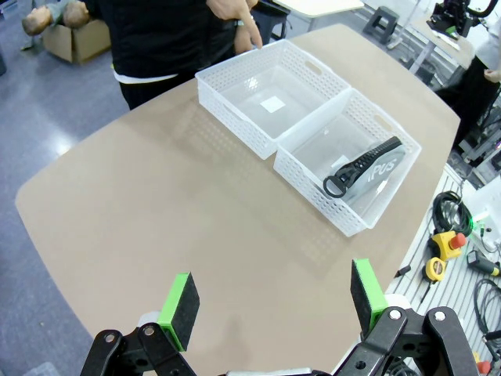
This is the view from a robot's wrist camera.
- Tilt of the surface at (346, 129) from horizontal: 1 deg
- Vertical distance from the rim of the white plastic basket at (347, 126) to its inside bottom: 72 millimetres
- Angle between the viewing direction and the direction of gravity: 32 deg
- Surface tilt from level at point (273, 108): 0 deg
